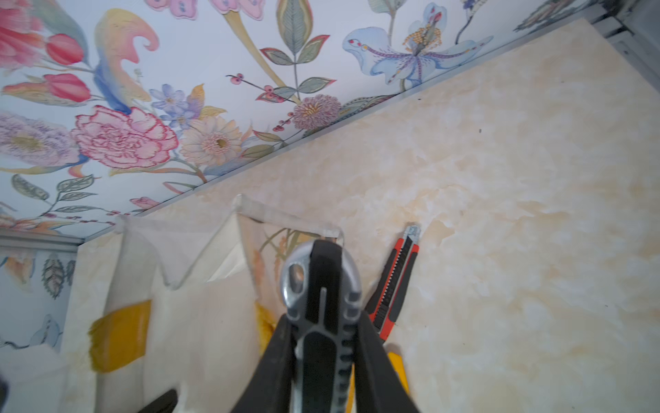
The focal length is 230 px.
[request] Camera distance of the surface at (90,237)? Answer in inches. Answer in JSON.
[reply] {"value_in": 23.9}
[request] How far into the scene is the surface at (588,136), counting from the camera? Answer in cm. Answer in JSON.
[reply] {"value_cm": 29.0}
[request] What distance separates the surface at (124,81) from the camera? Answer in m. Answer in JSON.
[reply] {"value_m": 0.291}
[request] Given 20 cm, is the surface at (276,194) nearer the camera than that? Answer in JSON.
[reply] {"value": false}
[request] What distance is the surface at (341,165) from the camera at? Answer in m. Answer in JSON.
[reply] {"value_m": 0.398}
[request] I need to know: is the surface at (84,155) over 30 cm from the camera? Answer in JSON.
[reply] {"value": true}
